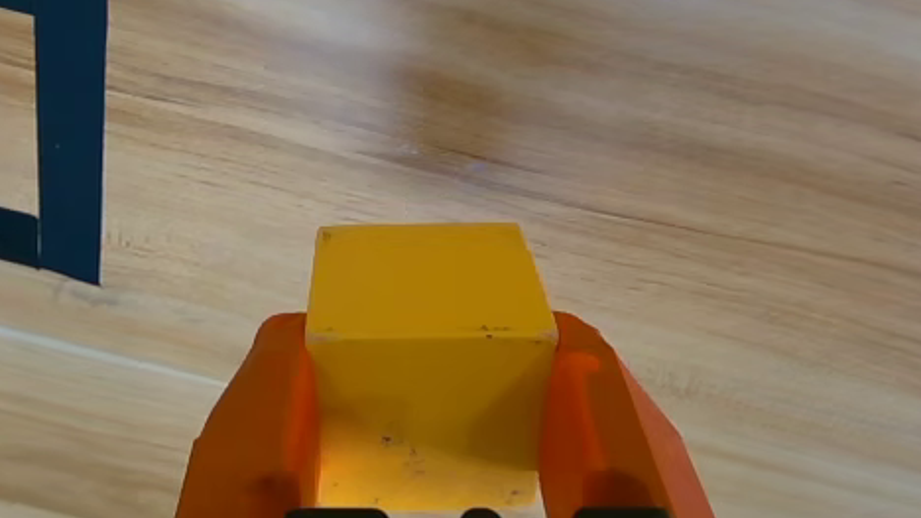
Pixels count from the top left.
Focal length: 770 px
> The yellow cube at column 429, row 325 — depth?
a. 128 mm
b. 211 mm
a. 128 mm
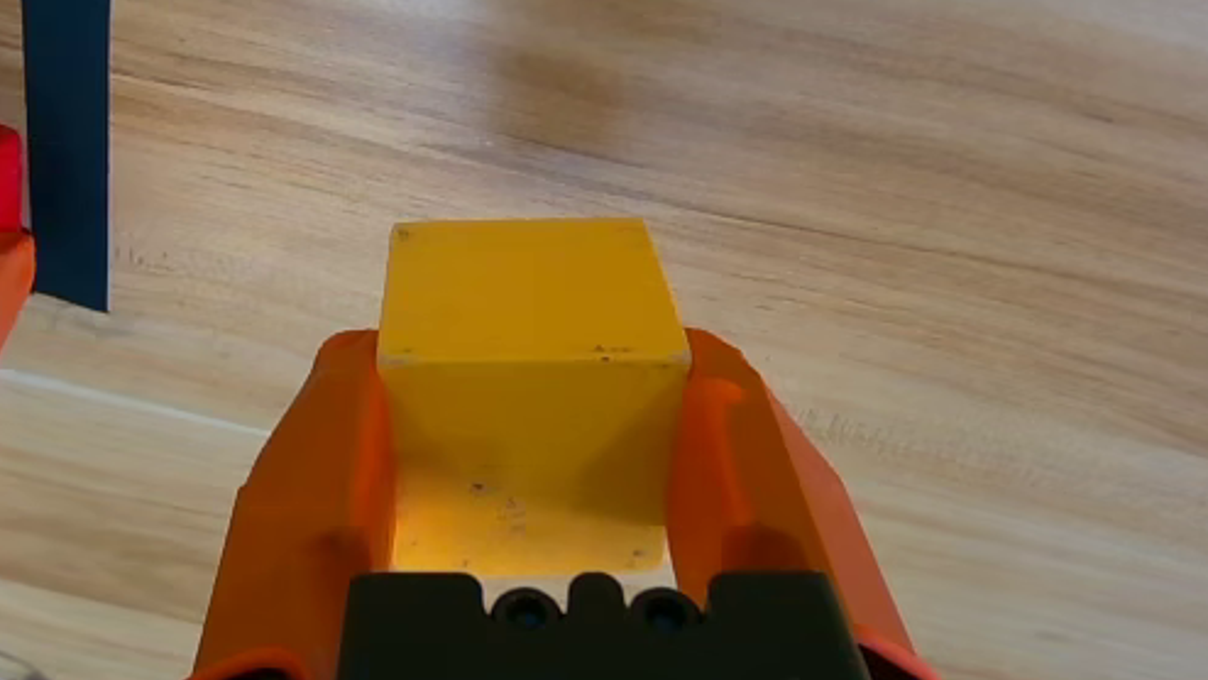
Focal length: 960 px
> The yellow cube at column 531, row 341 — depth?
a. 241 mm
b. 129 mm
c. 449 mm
b. 129 mm
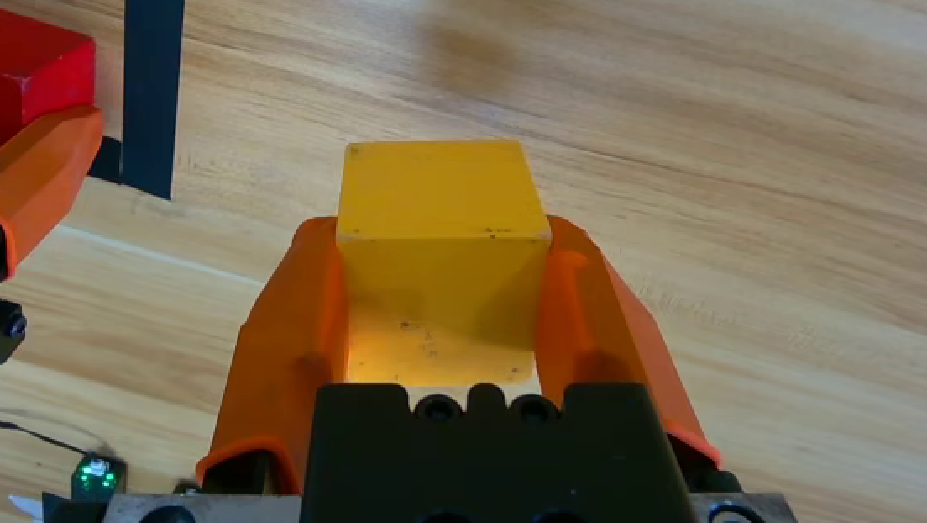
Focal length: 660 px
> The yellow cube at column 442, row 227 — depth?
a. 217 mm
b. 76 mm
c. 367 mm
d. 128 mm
d. 128 mm
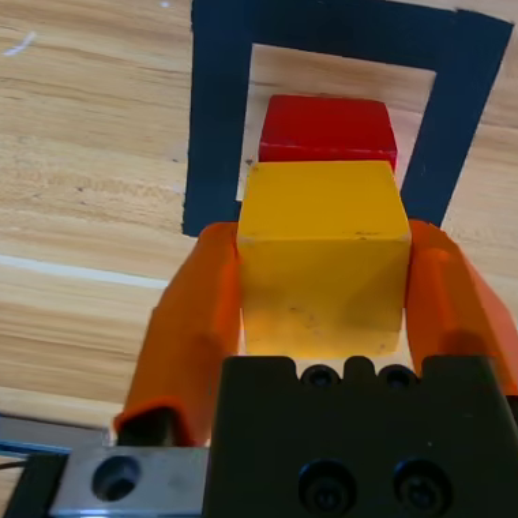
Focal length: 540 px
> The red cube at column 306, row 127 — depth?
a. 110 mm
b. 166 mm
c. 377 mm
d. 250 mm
b. 166 mm
